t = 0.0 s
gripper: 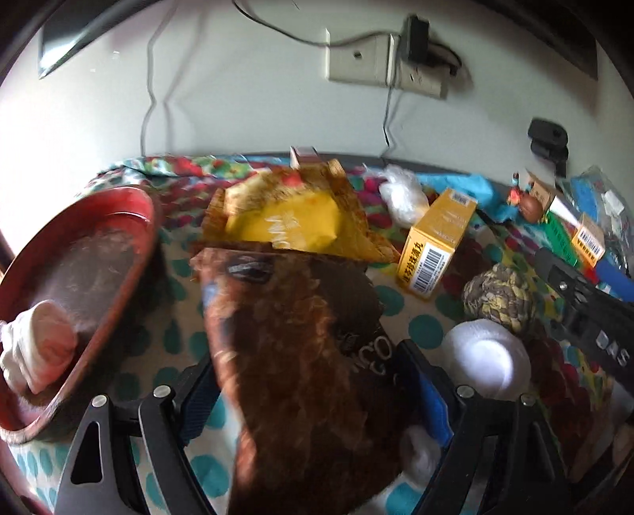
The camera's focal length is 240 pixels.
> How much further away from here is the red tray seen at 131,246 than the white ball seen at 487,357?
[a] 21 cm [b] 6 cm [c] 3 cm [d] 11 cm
[d] 11 cm
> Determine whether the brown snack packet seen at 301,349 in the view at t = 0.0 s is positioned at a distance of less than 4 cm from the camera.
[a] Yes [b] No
[b] No
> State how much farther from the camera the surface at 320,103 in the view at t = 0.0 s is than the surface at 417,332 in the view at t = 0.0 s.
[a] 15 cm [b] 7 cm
[a] 15 cm
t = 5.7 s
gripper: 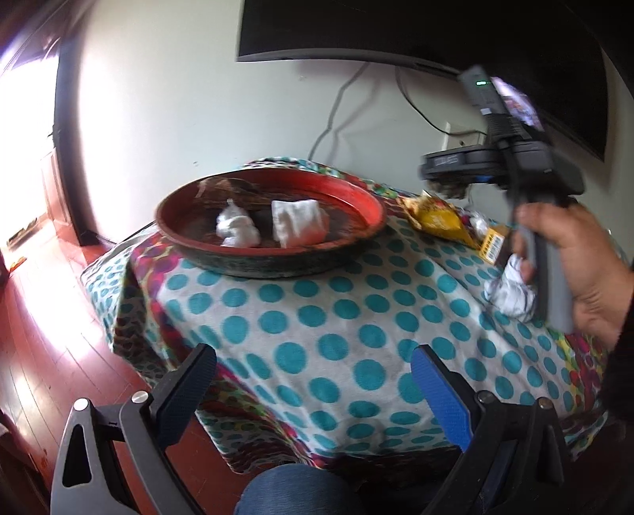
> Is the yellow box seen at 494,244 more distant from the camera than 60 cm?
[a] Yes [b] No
[b] No
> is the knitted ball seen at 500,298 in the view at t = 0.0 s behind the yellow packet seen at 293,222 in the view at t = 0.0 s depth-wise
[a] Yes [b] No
[b] No
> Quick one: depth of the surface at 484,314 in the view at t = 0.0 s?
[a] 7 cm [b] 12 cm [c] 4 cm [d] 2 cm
[b] 12 cm
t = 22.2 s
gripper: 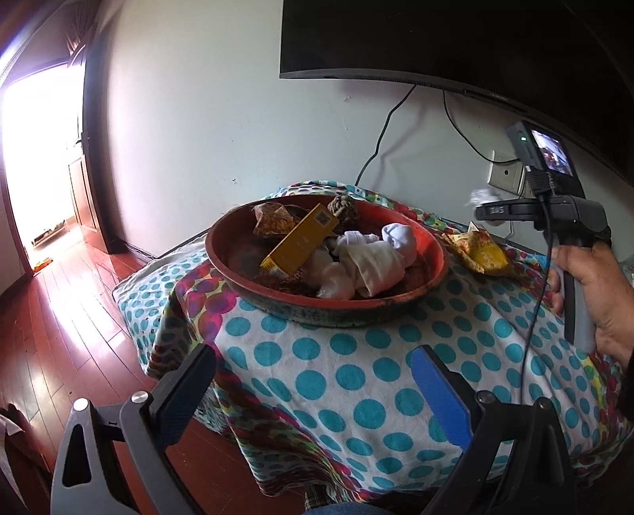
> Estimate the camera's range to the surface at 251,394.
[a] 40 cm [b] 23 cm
[b] 23 cm
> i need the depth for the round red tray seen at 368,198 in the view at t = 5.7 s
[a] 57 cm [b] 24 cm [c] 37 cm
[c] 37 cm
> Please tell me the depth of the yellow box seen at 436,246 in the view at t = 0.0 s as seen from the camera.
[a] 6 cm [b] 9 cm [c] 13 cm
[c] 13 cm
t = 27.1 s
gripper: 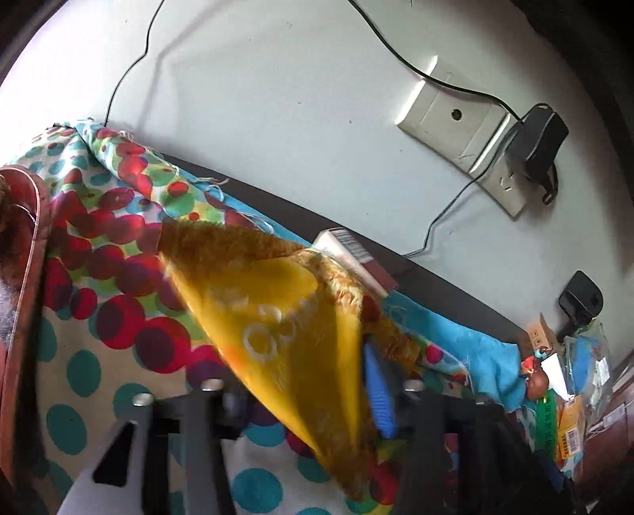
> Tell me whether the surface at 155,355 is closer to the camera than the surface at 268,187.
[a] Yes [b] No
[a] Yes
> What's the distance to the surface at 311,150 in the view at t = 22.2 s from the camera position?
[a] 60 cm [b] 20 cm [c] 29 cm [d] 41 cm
[a] 60 cm
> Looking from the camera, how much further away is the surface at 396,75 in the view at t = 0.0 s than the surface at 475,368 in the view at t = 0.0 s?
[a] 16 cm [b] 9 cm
[a] 16 cm
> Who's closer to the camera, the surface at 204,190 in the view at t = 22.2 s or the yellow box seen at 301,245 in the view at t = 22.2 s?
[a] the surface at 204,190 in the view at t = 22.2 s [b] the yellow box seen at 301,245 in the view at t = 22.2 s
[b] the yellow box seen at 301,245 in the view at t = 22.2 s
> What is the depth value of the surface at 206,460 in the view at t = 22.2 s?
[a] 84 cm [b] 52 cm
[b] 52 cm
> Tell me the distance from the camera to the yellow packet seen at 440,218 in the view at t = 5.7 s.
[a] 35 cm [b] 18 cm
[a] 35 cm
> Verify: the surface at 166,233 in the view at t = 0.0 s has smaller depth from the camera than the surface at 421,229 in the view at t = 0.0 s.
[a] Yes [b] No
[b] No
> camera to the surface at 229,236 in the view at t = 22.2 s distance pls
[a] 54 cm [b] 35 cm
[b] 35 cm
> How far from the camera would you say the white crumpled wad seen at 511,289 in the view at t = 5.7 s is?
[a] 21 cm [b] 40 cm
[a] 21 cm
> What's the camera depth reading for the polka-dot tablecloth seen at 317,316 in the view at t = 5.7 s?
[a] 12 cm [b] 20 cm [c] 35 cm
[b] 20 cm
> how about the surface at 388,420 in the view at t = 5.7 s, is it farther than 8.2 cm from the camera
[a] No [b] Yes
[b] Yes
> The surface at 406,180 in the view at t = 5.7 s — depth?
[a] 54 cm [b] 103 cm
[a] 54 cm
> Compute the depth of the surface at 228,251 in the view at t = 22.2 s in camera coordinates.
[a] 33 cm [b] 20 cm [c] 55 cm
[a] 33 cm
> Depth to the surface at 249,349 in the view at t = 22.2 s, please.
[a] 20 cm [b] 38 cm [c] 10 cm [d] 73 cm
[a] 20 cm
